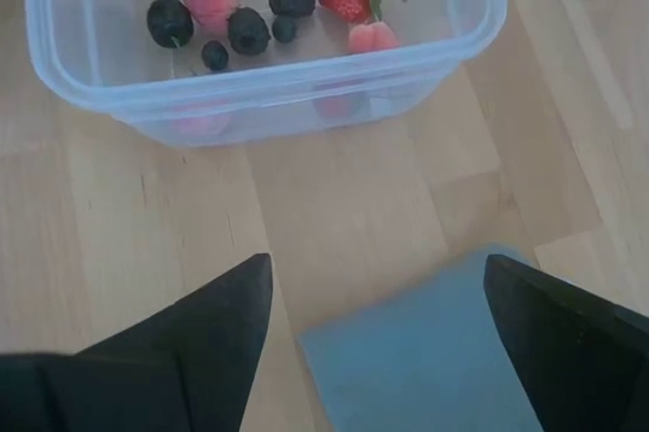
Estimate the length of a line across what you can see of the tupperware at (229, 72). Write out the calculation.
Real span ≈ 15.7 cm
Endpoints: (35, 72), (452, 72)
Apparent span = 452 − 35 = 417 px
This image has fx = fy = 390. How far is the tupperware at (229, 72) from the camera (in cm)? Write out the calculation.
Depth = focal length × real span / apparent span = 390 × 15.7 / 417 = 14.7 cm
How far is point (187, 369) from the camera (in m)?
0.064
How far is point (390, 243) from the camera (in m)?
0.209
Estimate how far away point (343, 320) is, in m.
0.190
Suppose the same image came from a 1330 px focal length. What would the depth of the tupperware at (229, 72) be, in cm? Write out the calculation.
Depth = focal length × real span / apparent span = 1330 × 15.7 / 417 = 50.1 cm
